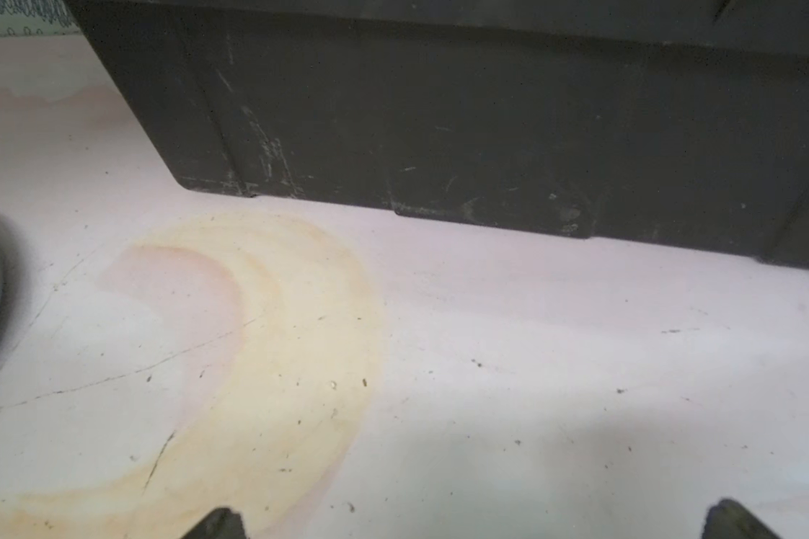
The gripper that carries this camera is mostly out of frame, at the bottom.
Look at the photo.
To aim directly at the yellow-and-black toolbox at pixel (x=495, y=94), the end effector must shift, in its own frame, up.
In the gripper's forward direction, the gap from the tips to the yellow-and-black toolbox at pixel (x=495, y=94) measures 11.9 cm.
